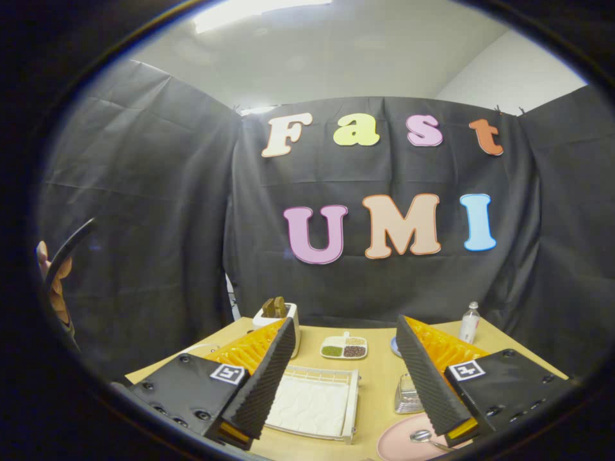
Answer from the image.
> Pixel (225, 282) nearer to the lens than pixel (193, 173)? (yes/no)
No.
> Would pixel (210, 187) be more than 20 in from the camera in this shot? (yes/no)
Yes.
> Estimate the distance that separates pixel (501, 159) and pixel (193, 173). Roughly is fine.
64 in.
